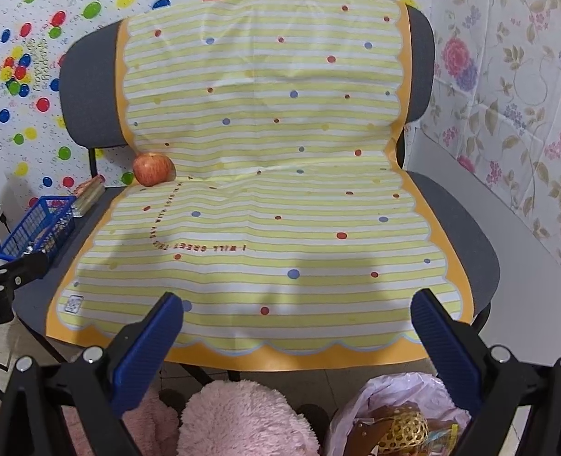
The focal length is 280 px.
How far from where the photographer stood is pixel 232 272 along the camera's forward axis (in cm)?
33.9

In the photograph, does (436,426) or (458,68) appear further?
(458,68)

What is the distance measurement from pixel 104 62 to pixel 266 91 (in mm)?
355

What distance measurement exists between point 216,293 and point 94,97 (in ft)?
1.615

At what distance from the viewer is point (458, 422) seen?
33.8 centimetres

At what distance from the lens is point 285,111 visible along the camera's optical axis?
49.3 centimetres

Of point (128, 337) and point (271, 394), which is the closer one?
point (128, 337)

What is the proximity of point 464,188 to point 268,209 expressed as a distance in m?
0.556

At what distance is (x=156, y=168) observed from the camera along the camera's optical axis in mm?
515

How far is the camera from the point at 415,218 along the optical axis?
15.97 inches

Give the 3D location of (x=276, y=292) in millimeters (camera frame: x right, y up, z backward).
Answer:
(-5, -74, -319)

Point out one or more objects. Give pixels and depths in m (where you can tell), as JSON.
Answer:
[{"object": "yellow striped mat", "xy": [269, 192], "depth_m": 0.474}, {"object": "blue basket", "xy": [39, 229]}, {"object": "white trash bag", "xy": [393, 436], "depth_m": 0.358}, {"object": "grey chair", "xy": [462, 229], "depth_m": 0.372}, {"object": "apple", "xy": [153, 169], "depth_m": 0.512}, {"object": "pink fluffy slipper", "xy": [246, 441], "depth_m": 0.201}]

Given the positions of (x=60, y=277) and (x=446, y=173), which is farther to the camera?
(x=446, y=173)

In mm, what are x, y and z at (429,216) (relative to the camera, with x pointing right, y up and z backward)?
(234, 16, -403)

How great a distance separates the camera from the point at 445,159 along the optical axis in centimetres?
69.5

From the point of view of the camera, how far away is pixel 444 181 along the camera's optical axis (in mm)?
722

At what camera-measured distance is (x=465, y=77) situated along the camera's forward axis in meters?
0.527

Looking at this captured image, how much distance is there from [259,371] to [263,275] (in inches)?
4.47
